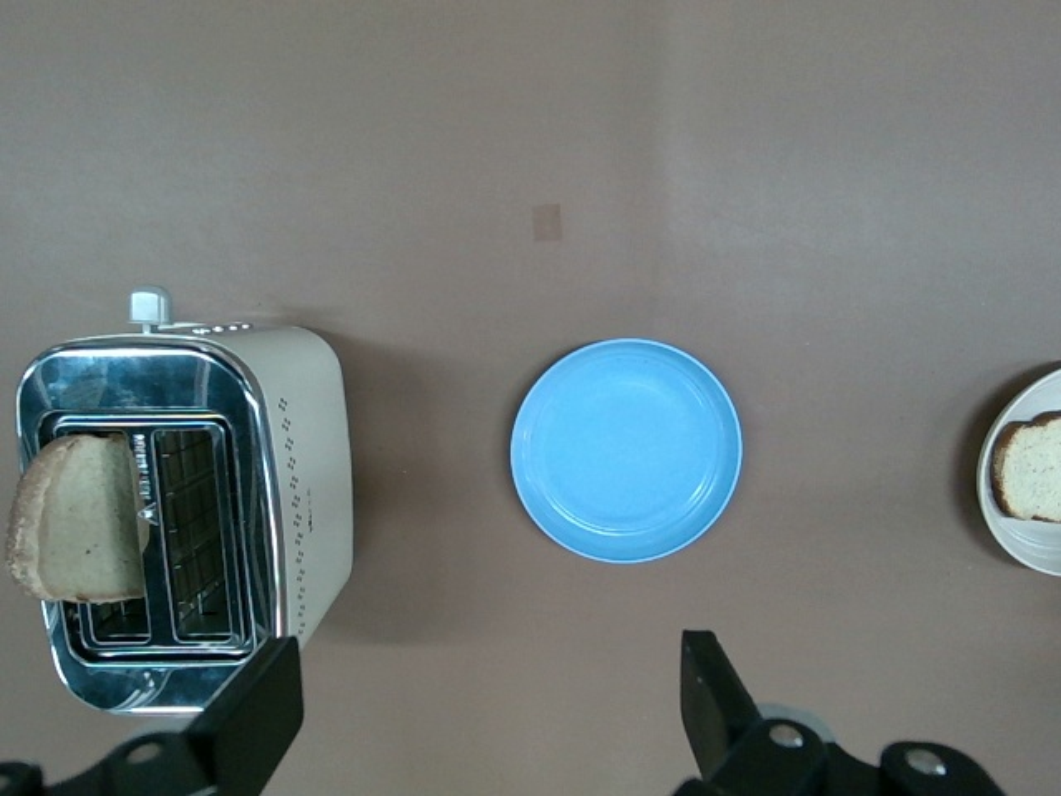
Query: how wide would u say the blue plate at (627,427) is
Result: 20.0 cm.
Query: The slice at (72,523) length?
Result: 9.6 cm.
Query: Seen from the camera, which is farther off, the slice at (72,523) or the blue plate at (627,427)?
Result: The blue plate.
Query: How far is the toaster at (229,410) from where the picture was taken?
Result: 38.0 cm.
